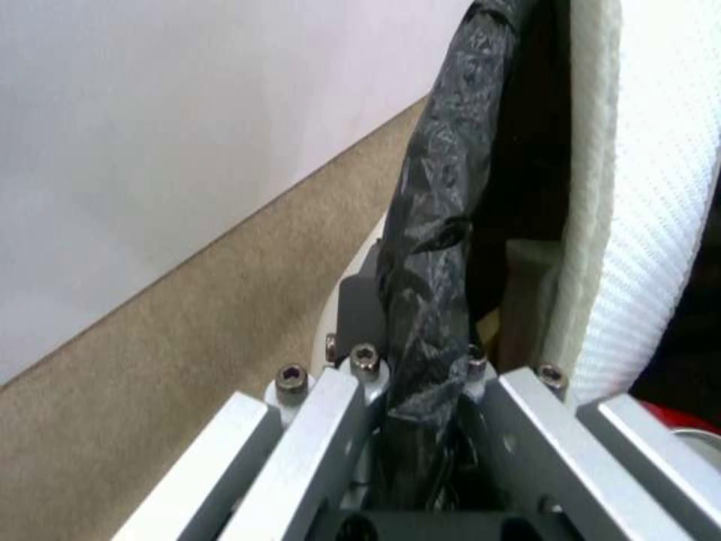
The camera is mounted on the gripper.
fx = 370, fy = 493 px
1. how far between the surface at (201, 150) and the surface at (369, 226)
(in m)
around 0.261 meters
2. how far between the surface at (230, 273) and the surface at (342, 111)
(in m)
around 0.222 meters
3. how far between the surface at (102, 346) and the surface at (306, 326)
(in m)
around 0.214 meters
4. Say the depth of the surface at (102, 346). (in m)
around 0.368 meters
5. Estimate the distance from the camera to the surface at (158, 201). (in m)
around 0.353 meters
